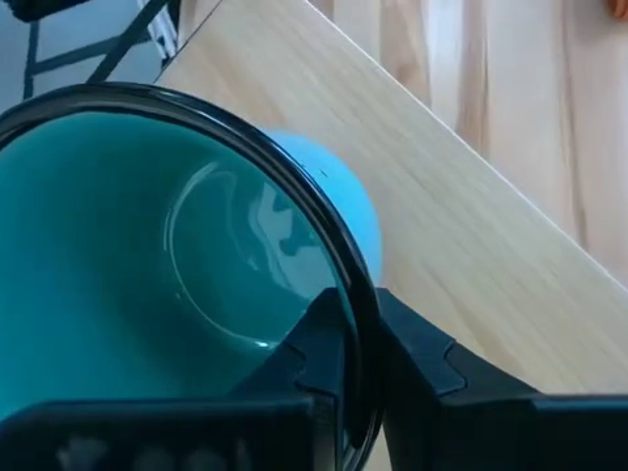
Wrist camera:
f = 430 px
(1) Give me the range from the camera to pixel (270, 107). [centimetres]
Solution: Approx. 23.5 centimetres
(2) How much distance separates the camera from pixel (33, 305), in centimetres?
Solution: Approx. 13.0 centimetres
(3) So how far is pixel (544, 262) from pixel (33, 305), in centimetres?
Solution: Approx. 18.8 centimetres
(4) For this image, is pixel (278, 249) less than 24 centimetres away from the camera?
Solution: Yes
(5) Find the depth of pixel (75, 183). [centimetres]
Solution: Approx. 12.7 centimetres
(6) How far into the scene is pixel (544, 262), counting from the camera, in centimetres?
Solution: Approx. 17.6 centimetres
